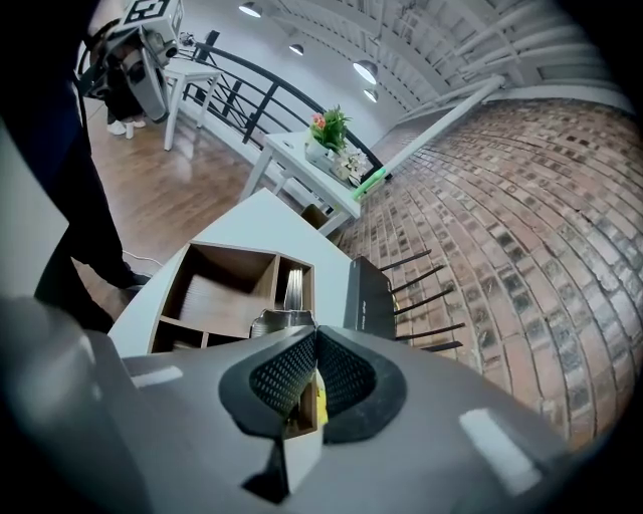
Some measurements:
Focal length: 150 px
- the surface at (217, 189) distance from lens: 45.2 in
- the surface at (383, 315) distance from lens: 14.7 in
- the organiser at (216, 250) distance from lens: 6.5 in
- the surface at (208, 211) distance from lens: 39.6 in
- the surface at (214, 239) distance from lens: 9.5 in
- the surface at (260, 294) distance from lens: 6.9 in
